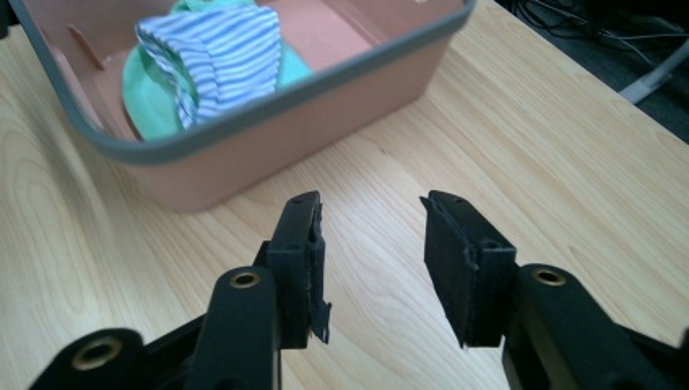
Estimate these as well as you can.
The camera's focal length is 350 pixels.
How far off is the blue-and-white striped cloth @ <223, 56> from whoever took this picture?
26.9 centimetres
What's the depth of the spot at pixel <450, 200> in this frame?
9.3 centimetres
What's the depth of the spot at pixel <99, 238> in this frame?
23.1 centimetres
